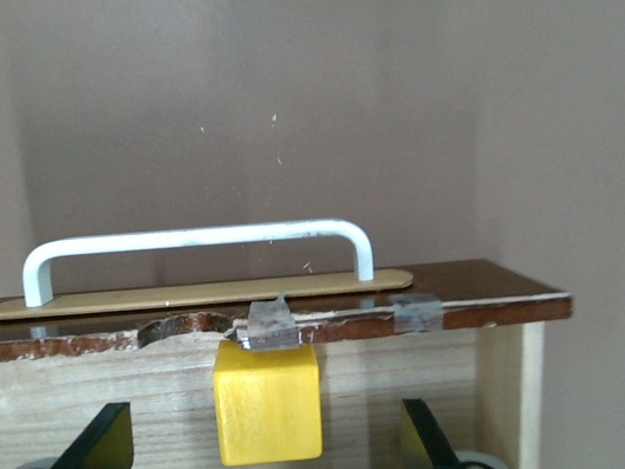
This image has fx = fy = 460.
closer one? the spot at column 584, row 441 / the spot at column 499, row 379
the spot at column 499, row 379

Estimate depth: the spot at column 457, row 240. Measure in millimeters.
380mm

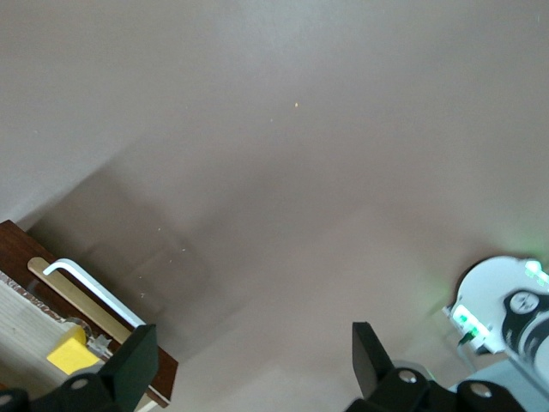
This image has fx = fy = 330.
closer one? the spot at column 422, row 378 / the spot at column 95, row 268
the spot at column 422, row 378

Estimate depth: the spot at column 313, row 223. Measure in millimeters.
586mm

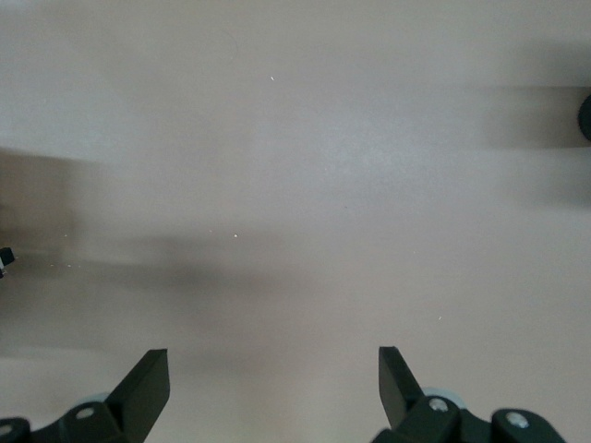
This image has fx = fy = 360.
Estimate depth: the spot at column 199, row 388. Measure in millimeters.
665mm

